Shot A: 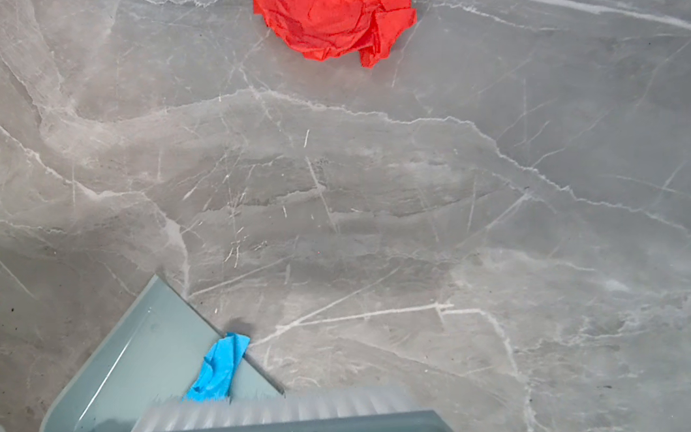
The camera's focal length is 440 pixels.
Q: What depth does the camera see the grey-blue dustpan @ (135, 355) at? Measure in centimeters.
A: 25.8
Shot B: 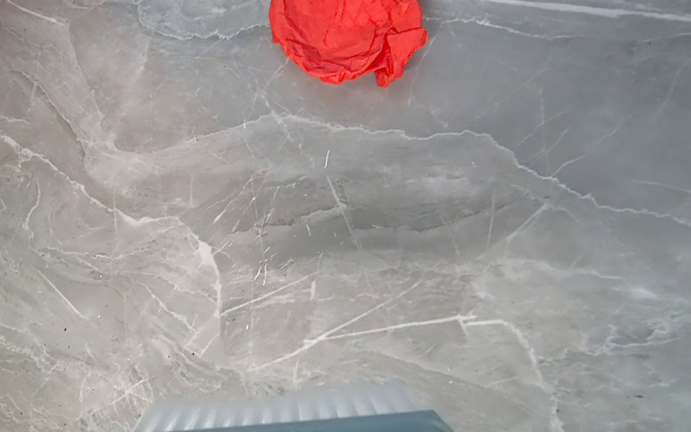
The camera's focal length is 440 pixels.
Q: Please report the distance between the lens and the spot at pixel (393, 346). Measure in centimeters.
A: 26.5
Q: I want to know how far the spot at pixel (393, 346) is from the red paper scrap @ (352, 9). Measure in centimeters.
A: 21.3
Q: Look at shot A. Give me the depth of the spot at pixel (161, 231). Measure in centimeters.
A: 27.9
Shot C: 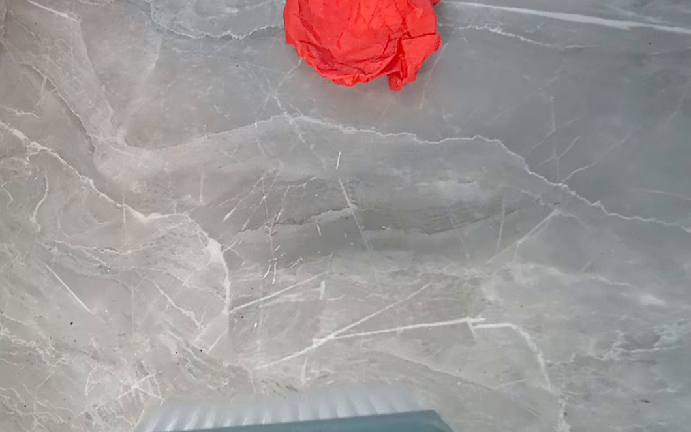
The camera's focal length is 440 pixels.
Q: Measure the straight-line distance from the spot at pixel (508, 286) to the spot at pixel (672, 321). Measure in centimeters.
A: 7.4
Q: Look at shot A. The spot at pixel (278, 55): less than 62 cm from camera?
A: yes
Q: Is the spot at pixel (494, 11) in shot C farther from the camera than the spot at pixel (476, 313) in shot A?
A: yes
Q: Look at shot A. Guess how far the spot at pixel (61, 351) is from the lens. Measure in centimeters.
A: 26.2
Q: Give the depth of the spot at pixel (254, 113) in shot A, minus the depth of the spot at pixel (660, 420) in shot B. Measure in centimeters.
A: 5.7
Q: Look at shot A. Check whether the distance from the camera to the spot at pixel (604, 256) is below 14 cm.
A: no
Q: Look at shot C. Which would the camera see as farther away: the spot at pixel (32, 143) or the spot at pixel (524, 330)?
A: spot at pixel (32, 143)
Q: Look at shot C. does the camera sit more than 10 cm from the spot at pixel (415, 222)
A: yes
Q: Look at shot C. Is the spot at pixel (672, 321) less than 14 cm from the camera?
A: no
